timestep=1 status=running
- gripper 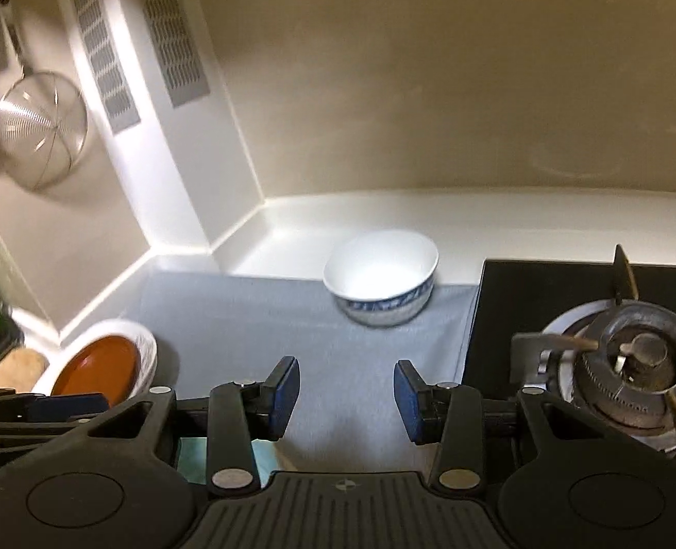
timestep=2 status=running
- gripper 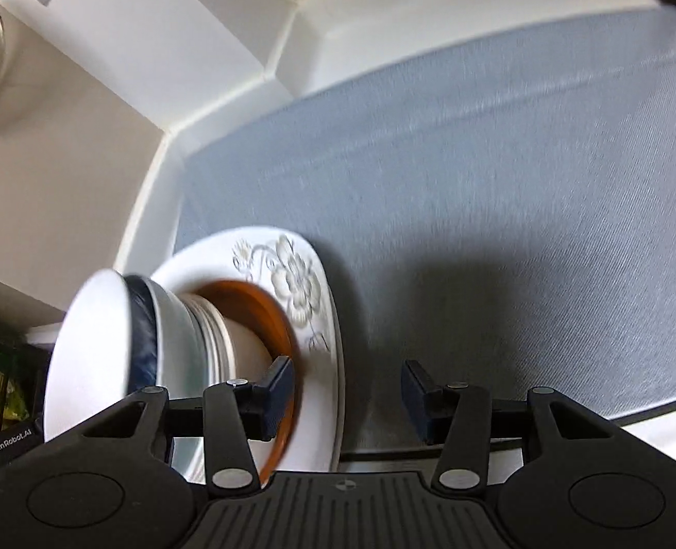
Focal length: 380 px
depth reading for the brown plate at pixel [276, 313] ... 19 cm.
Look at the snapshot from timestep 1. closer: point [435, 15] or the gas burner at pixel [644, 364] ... The gas burner at pixel [644, 364].
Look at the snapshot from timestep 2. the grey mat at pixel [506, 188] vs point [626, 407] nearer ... Point [626, 407].
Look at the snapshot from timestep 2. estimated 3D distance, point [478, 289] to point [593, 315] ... 6 cm.
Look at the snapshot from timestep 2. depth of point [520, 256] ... 17 cm.
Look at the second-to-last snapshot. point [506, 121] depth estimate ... 41 cm.
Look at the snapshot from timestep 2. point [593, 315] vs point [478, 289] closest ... Point [593, 315].
